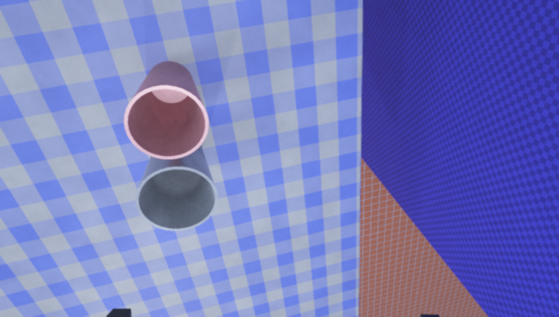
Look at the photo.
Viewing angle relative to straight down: 34°
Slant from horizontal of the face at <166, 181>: 83°
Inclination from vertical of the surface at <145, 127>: 6°
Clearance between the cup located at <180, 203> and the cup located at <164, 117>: 1.0 cm
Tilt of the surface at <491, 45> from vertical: 0°
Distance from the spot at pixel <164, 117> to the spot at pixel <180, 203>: 10.2 cm
